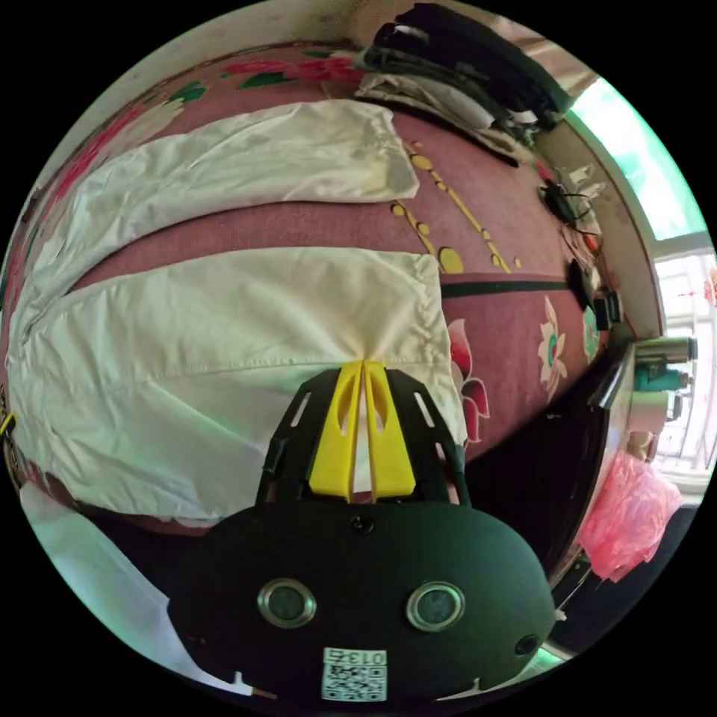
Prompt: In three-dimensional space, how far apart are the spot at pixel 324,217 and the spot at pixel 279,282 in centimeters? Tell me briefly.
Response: 9.8 centimeters

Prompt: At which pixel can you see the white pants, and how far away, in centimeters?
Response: 224,329, 16.1 centimeters

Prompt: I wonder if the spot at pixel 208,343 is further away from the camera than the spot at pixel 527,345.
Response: Nope

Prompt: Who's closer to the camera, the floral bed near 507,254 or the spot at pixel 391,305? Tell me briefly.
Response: The spot at pixel 391,305 is nearer the lens.

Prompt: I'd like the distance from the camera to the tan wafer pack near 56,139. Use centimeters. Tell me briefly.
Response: The camera can't see the tan wafer pack from here.

